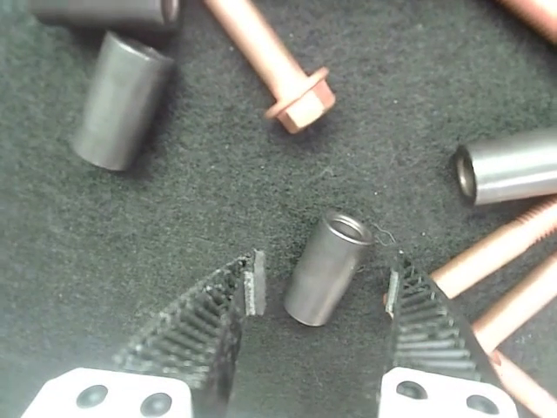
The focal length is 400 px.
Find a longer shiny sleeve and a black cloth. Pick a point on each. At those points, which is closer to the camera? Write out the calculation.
Longer shiny sleeve: at (513, 166), depth ≈ 11.0 cm
Black cloth: at (201, 210), depth ≈ 14.6 cm
Compare the depths: 11.0 < 14.6
Answer: longer shiny sleeve
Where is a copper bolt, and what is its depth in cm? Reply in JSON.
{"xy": [274, 61], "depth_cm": 11.2}
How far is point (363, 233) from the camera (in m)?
0.130
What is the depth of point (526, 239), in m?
0.125
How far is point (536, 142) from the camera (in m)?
0.109
